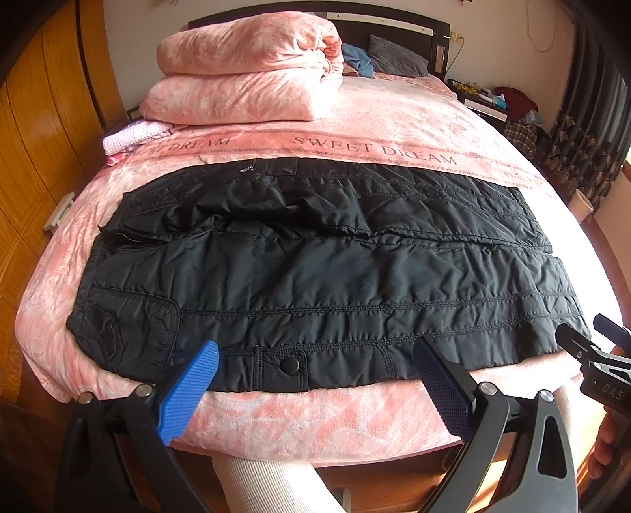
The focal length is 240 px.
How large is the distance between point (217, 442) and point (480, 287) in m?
0.378

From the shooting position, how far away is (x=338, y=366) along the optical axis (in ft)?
0.773

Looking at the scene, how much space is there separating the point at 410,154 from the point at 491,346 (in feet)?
1.497

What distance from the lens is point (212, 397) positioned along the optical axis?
0.697 ft

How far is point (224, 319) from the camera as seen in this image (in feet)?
0.855

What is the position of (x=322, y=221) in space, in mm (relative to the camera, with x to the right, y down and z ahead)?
(9, -63, 323)

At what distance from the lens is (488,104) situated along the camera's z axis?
111.7cm

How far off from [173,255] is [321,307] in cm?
21.7

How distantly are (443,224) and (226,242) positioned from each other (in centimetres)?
33.0

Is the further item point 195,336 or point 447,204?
point 447,204

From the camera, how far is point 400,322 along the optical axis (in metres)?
0.263

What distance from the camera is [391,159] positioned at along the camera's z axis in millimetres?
479

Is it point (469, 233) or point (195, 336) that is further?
point (469, 233)

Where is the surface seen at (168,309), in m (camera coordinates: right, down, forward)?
(-0.184, 0.051, 0.261)

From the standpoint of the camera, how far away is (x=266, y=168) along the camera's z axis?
0.413 metres

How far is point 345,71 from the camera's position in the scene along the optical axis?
1025mm

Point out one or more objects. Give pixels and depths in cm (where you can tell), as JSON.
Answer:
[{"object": "snap button", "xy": [288, 364], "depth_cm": 23.3}, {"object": "nightstand", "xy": [485, 107], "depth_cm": 113.8}, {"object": "wooden wardrobe", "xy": [35, 130]}, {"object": "folded pink duvet", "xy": [249, 67], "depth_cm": 48.4}, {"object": "pink bedspread", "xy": [355, 410], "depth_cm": 21.1}]

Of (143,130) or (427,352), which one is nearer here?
(427,352)
